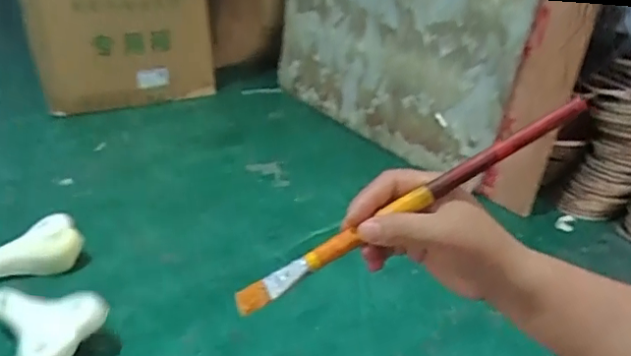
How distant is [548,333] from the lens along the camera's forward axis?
1.252 ft

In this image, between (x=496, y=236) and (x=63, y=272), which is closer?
(x=496, y=236)

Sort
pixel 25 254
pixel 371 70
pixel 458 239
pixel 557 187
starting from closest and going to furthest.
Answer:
pixel 458 239 → pixel 25 254 → pixel 557 187 → pixel 371 70

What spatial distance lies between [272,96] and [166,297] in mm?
1243

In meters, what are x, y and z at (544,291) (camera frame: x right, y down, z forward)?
(0.157, 0.078, 0.382)

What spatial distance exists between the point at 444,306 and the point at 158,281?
62.0 centimetres

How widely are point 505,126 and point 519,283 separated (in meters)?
1.190

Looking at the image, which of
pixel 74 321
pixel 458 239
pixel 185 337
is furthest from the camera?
pixel 185 337

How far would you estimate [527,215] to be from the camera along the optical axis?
4.746 feet

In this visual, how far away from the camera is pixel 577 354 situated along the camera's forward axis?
378mm

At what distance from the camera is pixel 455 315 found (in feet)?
3.651

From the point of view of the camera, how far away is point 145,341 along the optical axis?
108.5 centimetres

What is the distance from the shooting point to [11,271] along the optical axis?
119.3 cm

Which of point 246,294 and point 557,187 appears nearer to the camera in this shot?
point 246,294

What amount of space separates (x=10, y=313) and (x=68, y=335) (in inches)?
5.57

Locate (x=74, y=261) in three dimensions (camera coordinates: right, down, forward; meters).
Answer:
(-0.556, 0.191, 1.277)

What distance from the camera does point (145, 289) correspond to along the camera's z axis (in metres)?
1.189

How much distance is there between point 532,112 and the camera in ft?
4.821

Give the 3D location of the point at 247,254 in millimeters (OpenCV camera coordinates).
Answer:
(-165, 184, 1338)

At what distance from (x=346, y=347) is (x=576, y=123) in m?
0.843

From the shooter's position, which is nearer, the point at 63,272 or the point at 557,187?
the point at 63,272

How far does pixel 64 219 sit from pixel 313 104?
138.3 centimetres

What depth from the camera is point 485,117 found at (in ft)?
4.908
